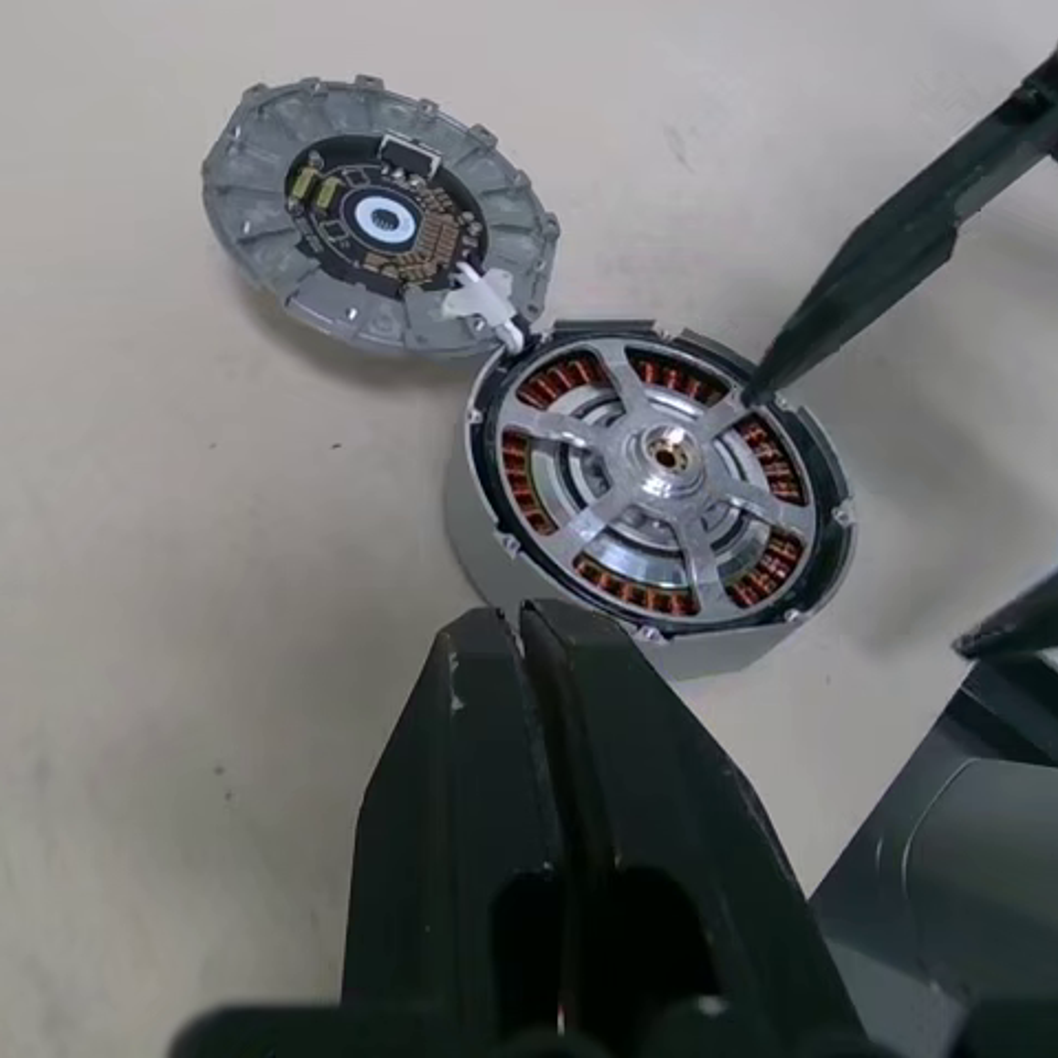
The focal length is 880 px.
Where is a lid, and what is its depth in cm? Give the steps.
Location: (380, 214)
Edge pixels: (219, 141), (543, 296)
Size in the image = sqrt((543 - 219)**2 + (296 - 141)**2) = 359 px
Actual size ~ 9.0 cm
Distance = focal length * actual size / size in the image = 880 * 9.0 / 359 = 22.1 cm
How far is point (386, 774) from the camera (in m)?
0.07
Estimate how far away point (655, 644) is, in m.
0.18
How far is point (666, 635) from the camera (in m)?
0.18
